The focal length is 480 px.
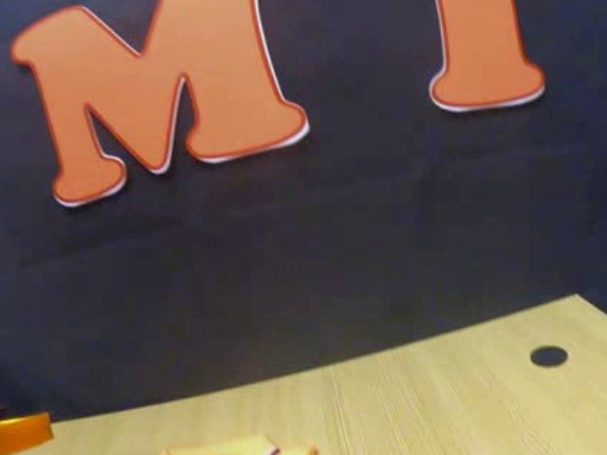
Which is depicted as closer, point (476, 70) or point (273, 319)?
point (476, 70)

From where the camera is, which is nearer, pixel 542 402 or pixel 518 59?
pixel 542 402

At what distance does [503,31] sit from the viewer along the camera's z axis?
506 millimetres

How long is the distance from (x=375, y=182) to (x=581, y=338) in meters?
0.385

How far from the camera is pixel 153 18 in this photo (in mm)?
498

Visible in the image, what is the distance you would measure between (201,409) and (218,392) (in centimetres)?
5.1

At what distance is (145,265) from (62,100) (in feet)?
0.926

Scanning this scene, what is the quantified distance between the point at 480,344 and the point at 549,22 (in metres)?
0.535

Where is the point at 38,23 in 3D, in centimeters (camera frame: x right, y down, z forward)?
(-36.2, -32.1, 49.1)

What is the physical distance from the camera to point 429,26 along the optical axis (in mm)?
509

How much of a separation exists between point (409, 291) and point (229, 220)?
28.0cm

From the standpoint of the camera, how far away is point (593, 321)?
586mm

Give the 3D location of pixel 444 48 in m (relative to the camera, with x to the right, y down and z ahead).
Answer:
(0.163, -0.258, 0.520)

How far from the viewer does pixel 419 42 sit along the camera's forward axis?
0.518 meters

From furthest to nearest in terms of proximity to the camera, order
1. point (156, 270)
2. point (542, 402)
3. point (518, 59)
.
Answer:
1. point (156, 270)
2. point (518, 59)
3. point (542, 402)

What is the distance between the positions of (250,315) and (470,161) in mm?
391

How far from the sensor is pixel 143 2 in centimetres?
49.1

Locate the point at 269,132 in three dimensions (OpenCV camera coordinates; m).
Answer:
(-0.044, -0.133, 0.560)

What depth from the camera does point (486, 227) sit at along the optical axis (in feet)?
2.031

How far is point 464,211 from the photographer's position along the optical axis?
60.8 centimetres

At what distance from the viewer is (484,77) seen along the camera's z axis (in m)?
0.533

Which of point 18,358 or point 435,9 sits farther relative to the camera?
point 18,358

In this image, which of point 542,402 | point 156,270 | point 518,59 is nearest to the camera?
point 542,402
